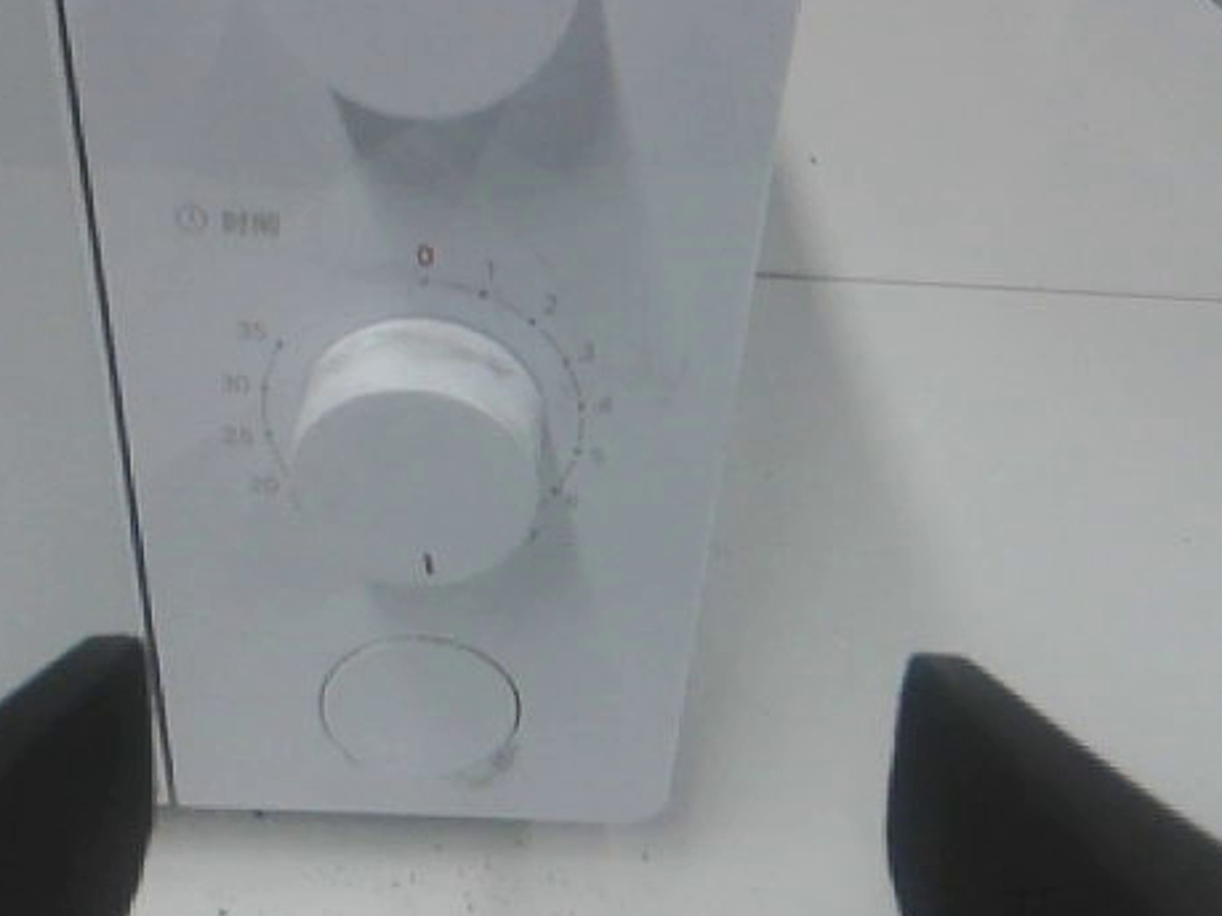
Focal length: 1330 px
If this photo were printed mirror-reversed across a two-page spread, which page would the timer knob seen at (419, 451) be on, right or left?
right
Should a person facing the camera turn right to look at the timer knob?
yes
